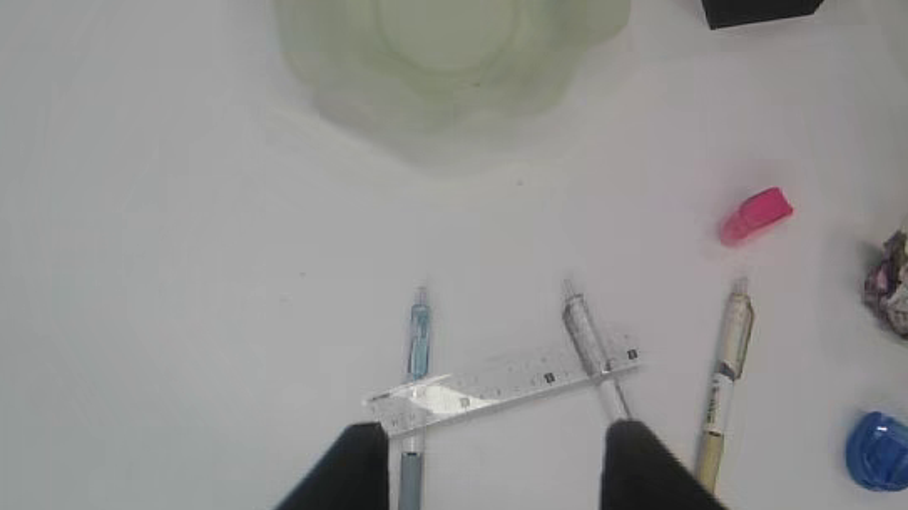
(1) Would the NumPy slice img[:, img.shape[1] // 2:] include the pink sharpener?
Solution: yes
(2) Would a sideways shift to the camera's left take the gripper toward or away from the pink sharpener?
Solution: away from
